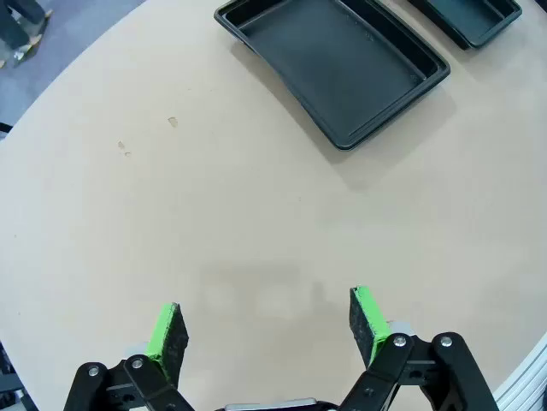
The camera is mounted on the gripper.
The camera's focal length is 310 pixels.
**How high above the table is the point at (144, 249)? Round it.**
0 cm

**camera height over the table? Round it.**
25 cm

